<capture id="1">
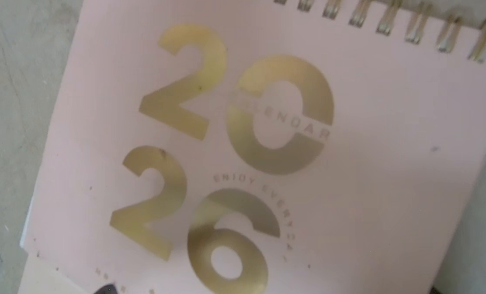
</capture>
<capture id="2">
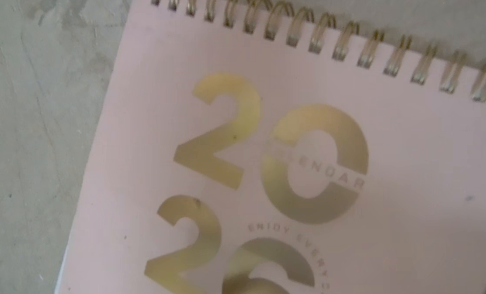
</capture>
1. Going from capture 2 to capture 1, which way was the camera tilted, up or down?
Down.
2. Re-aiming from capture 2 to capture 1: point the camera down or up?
Down.
